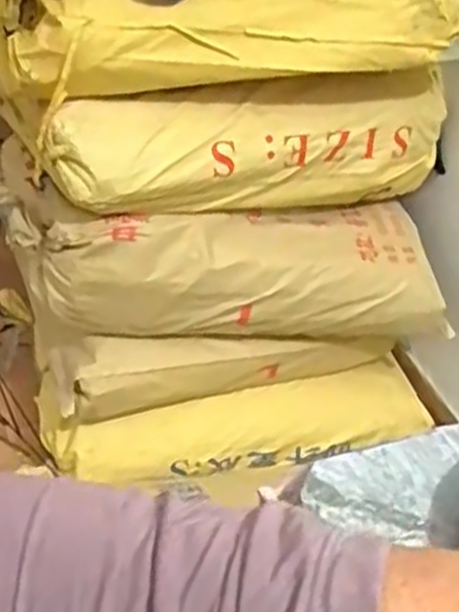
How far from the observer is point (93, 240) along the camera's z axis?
1075mm

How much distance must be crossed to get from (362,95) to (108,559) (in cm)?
102.7

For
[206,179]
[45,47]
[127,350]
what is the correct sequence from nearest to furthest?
[45,47] < [206,179] < [127,350]

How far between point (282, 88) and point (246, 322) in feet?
1.135

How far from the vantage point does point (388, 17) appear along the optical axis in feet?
3.378

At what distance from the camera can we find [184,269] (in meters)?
1.101

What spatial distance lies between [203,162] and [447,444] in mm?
647

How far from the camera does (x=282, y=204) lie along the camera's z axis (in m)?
1.167

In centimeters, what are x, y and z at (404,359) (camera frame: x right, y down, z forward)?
(35.8, 10.8, 165.0)

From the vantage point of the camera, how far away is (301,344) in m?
1.270

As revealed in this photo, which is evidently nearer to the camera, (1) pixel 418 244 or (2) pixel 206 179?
(2) pixel 206 179

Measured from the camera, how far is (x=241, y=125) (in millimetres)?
1077

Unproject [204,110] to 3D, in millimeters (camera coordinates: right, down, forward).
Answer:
(-33, -262, 1056)

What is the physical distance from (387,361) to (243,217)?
0.478m

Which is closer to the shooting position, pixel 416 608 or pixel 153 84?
pixel 416 608

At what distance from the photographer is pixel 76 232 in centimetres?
107.9

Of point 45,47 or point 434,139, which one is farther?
point 434,139

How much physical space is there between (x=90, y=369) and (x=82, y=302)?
0.105 meters

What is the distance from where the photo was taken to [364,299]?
1.215 m

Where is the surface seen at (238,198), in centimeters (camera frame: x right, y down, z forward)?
(1.3, -15.2, 112.2)

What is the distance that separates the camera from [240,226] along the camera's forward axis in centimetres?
116.6

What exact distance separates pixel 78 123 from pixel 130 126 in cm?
7.0

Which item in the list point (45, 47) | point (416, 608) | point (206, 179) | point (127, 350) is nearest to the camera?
point (416, 608)
